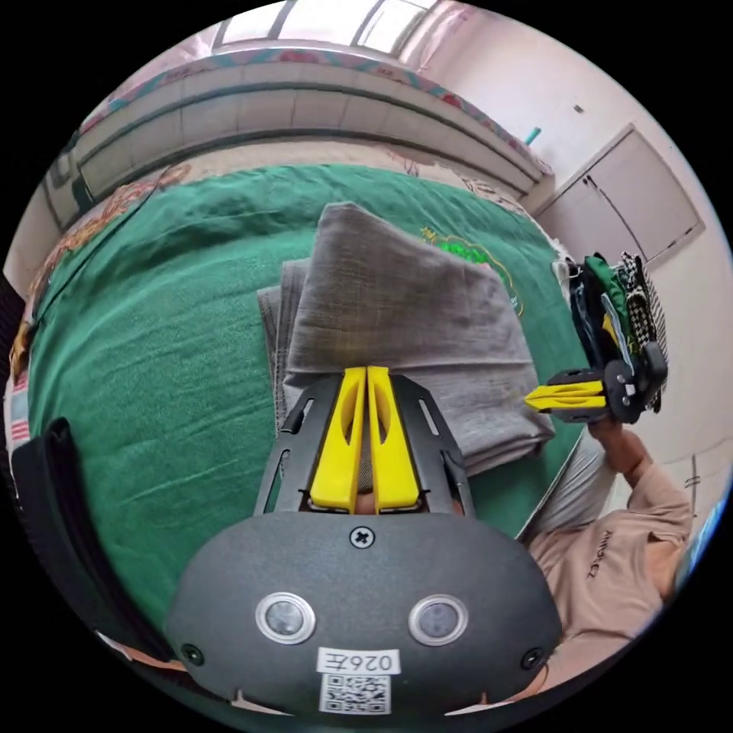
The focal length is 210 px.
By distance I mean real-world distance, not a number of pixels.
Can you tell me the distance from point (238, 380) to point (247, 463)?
0.338 feet

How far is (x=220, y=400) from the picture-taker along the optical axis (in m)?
0.230

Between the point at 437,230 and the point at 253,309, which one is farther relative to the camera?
the point at 437,230

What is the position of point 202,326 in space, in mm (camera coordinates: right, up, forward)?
(-234, 65, 245)

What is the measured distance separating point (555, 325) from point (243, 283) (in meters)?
0.886

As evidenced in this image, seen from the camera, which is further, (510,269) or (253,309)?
(510,269)

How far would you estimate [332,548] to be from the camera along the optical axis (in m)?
0.045

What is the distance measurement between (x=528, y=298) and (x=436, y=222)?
0.364m

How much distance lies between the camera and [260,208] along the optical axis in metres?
0.319

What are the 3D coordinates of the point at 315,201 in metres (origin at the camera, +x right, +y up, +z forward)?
(-0.114, 0.366, 0.364)

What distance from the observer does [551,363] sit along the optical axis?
1.618 ft

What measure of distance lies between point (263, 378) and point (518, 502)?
1.687 ft

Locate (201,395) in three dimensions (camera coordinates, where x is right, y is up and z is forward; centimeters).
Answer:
(-21.3, -2.9, 22.4)

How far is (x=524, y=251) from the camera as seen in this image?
658 millimetres

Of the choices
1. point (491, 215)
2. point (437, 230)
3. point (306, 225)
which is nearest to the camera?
point (306, 225)

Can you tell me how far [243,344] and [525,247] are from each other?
107.1cm

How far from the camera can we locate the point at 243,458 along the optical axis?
0.222 metres

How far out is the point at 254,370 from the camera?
9.97 inches

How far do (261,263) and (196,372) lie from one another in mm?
202

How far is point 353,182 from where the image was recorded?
407 mm

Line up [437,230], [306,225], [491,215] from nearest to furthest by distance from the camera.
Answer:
[306,225]
[437,230]
[491,215]

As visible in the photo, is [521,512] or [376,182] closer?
[521,512]

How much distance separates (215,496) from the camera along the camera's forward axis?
19.8 centimetres
